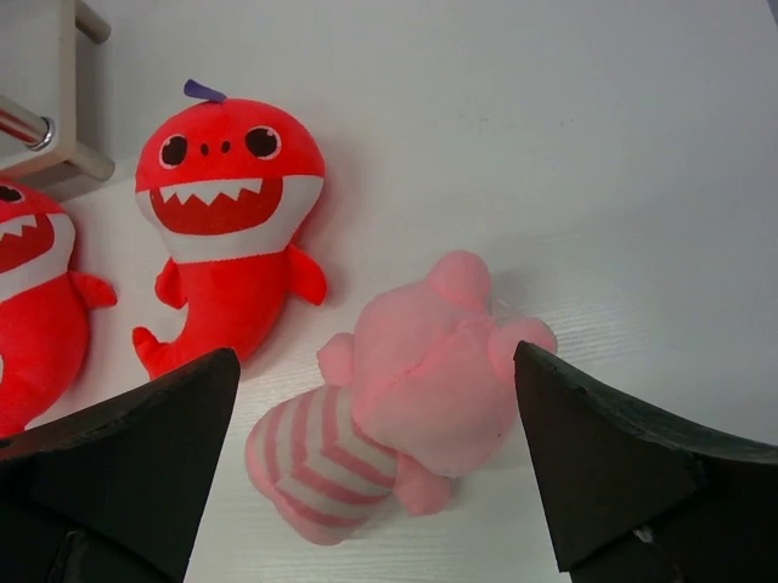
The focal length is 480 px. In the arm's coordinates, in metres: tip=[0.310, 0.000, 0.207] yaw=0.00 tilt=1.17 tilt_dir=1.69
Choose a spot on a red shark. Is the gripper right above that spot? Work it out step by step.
Red shark: at (46, 298)
Going straight down, the gripper lands at: (436, 386)
Gap right in the picture ~ -0.311 m
Gap up in the picture ~ 0.080 m
Picture right, in the arm's axes = (cos(yaw), sin(yaw)) = (cos(0.00), sin(0.00)) = (1.000, 0.000)
Picture up, in the arm's axes = (-sin(yaw), cos(yaw)) = (0.000, 1.000)
Move = gap right * picture right + gap up * picture up = -0.311 * (1.000, 0.000) + 0.080 * (0.000, 1.000) = (-0.311, 0.080) m
New position = tip + move = (0.310, 0.000) + (-0.311, 0.080) = (-0.001, 0.080) m
Length of the move = sqrt((-0.311)**2 + 0.080**2) = 0.321 m
Lined up (within 0.02 m)? 0.321 >= 0.02, so no
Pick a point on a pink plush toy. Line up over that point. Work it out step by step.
Pink plush toy: at (415, 407)
Going straight down, the gripper lands at: (436, 386)
Gap right in the picture ~ -0.011 m
Gap up in the picture ~ -0.010 m
Picture right, in the arm's axes = (cos(yaw), sin(yaw)) = (cos(0.00), sin(0.00)) = (1.000, 0.000)
Picture up, in the arm's axes = (-sin(yaw), cos(yaw)) = (0.000, 1.000)
Move = gap right * picture right + gap up * picture up = -0.011 * (1.000, 0.000) + (-0.010) * (0.000, 1.000) = (-0.011, -0.010) m
New position = tip + move = (0.310, 0.000) + (-0.011, -0.010) = (0.299, -0.010) m
Length of the move = sqrt((-0.011)**2 + (-0.010)**2) = 0.015 m
Lined up before moving (within 0.02 m)? 0.015 < 0.02, so yes
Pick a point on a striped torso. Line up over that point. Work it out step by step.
Striped torso: at (325, 474)
Going straight down, the gripper lands at: (436, 386)
Gap right in the picture ~ -0.065 m
Gap up in the picture ~ -0.044 m
Picture right, in the arm's axes = (cos(yaw), sin(yaw)) = (cos(0.00), sin(0.00)) = (1.000, 0.000)
Picture up, in the arm's axes = (-sin(yaw), cos(yaw)) = (0.000, 1.000)
Move = gap right * picture right + gap up * picture up = -0.065 * (1.000, 0.000) + (-0.044) * (0.000, 1.000) = (-0.065, -0.044) m
New position = tip + move = (0.310, 0.000) + (-0.065, -0.044) = (0.245, -0.044) m
Length of the move = sqrt((-0.065)**2 + (-0.044)**2) = 0.078 m
Lined up before moving (within 0.02 m)? 0.078 >= 0.02, so no
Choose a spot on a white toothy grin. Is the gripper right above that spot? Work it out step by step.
White toothy grin: at (207, 191)
Going straight down, the gripper lands at: (436, 386)
Gap right in the picture ~ -0.138 m
Gap up in the picture ~ 0.124 m
Picture right, in the arm's axes = (cos(yaw), sin(yaw)) = (cos(0.00), sin(0.00)) = (1.000, 0.000)
Picture up, in the arm's axes = (-sin(yaw), cos(yaw)) = (0.000, 1.000)
Move = gap right * picture right + gap up * picture up = -0.138 * (1.000, 0.000) + 0.124 * (0.000, 1.000) = (-0.138, 0.124) m
New position = tip + move = (0.310, 0.000) + (-0.138, 0.124) = (0.172, 0.124) m
Length of the move = sqrt((-0.138)**2 + 0.124**2) = 0.186 m
Lined up (within 0.02 m)? 0.186 >= 0.02, so no
